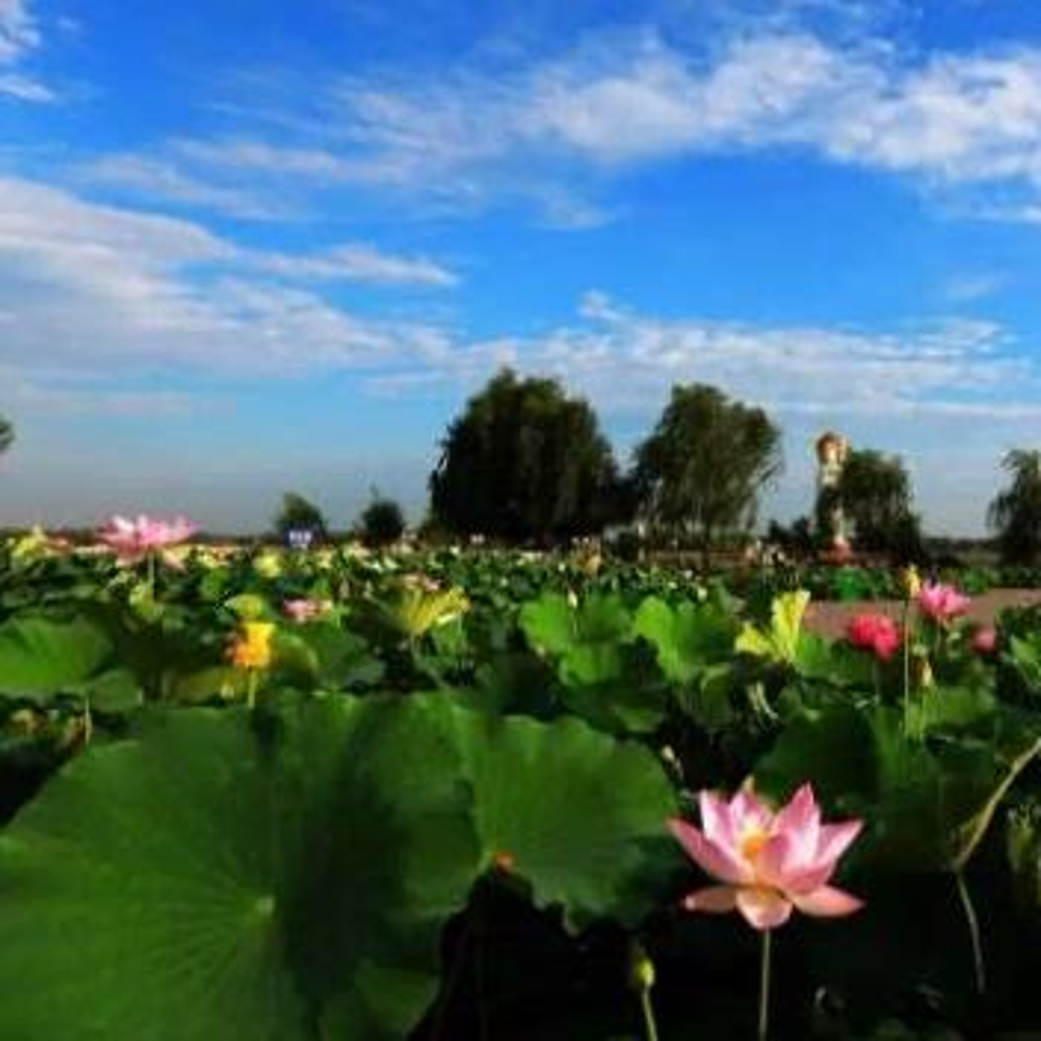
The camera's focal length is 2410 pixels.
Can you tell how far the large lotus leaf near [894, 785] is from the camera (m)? ~3.98 m
